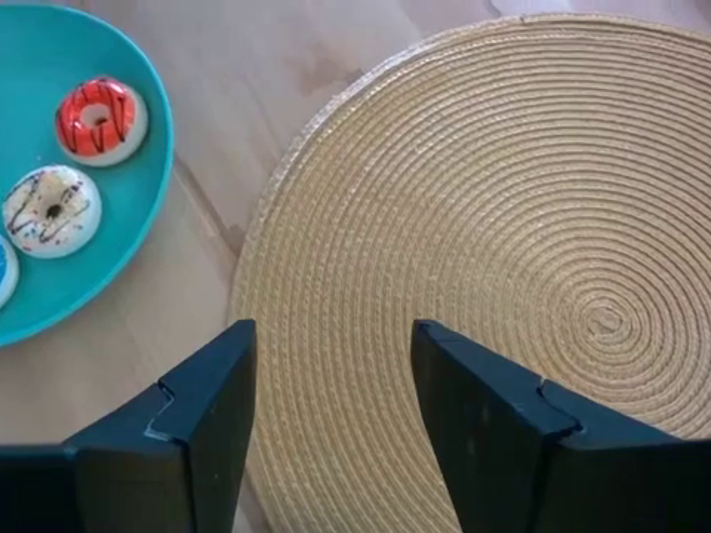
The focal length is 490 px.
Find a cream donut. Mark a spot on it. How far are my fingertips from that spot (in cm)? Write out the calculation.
Where the fingertips would meet: pixel (345, 348), depth ≈ 10.9 cm
Cream donut: pixel (52, 208), depth ≈ 24.0 cm
Ahead = object depth − fingertip depth = 24.0 − 10.9 = 13.1 cm
Right of the fingertips ≈ -13.3 cm
Down from the fingertips ≈ -4.8 cm
Distance = √(ahead² + right² + down²) = √(13.1² + (-13.3)² + (-4.8)²) = 19.3 cm
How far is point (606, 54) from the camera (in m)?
0.273
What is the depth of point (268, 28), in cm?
28.9
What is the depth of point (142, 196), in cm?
25.0
